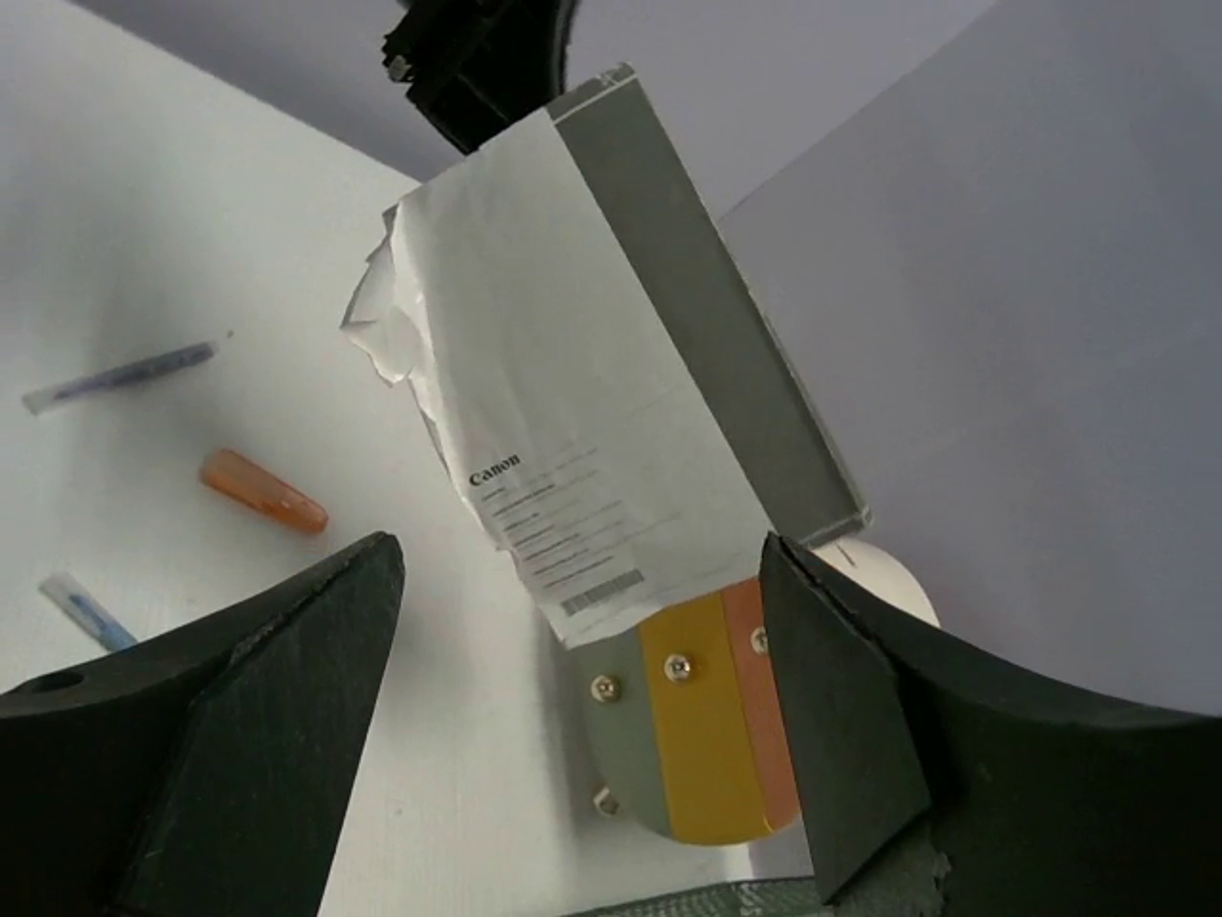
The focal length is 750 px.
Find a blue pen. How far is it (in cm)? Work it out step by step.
Position in the image: (155, 367)
Edge pixels: (25, 405), (216, 348)
Span in the image = sqrt((216 - 25)**2 + (405 - 348)**2) = 199 px
True span ~ 12.0 cm
Depth = focal length * true span / span in the image = 750 * 12.0 / 199 = 45.2 cm
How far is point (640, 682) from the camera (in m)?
0.555
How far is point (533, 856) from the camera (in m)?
0.539
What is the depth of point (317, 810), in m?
0.108
